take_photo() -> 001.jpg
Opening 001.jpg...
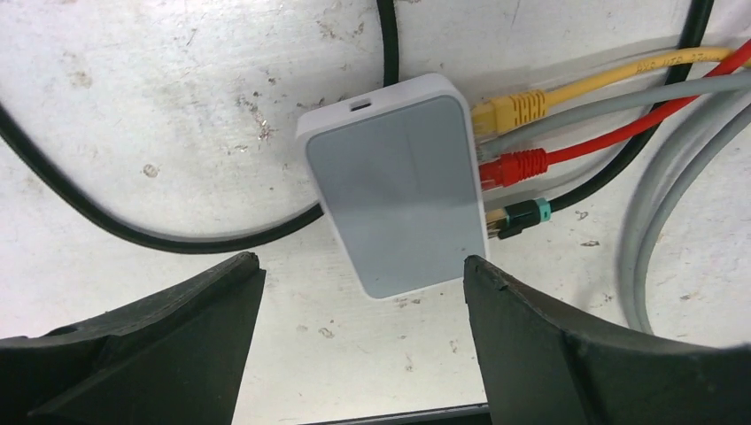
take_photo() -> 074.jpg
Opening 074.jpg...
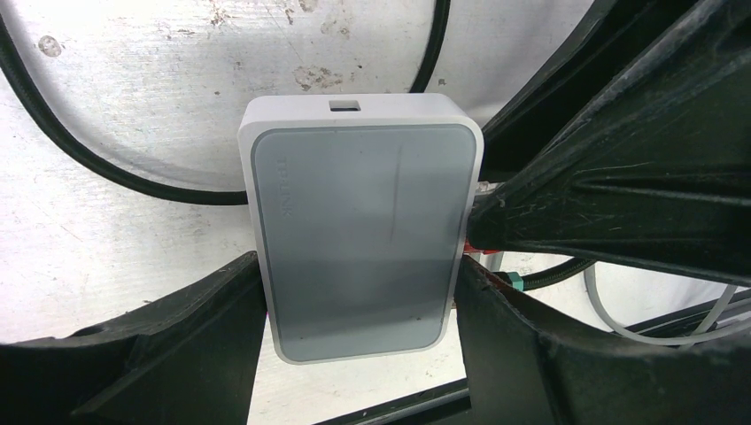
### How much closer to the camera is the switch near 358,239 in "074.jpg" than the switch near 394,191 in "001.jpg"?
1.7 inches.

